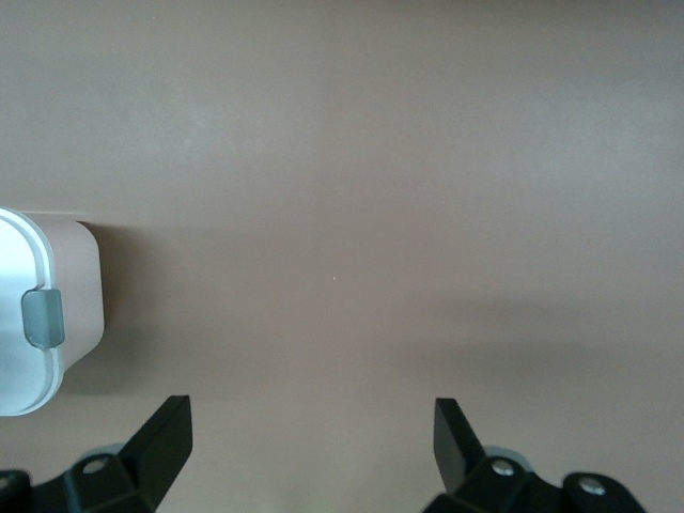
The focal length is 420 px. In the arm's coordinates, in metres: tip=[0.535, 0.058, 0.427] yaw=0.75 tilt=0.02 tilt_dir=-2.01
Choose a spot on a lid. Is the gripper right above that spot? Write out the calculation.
Lid: pixel (32, 320)
Going straight down, the gripper lands at: (339, 263)
Gap right in the image ≈ -0.330 m
Gap up in the image ≈ -0.039 m
Image right, in the arm's axes = (cos(yaw), sin(yaw)) = (cos(0.75), sin(0.75)) = (0.732, 0.682)
Image up, in the arm's axes = (-sin(yaw), cos(yaw)) = (-0.682, 0.732)
Move = gap right × image right + gap up × image up = -0.330 × (0.732, 0.682) + (-0.039) × (-0.682, 0.732) = (-0.215, -0.254) m
Goal = tip + move = (0.535, 0.058) + (-0.215, -0.254) = (0.320, -0.196) m
Distance to move = √((-0.215)² + (-0.254)²) = 0.333 m
Lined up (within 0.02 m)? 0.333 ≥ 0.02, so no
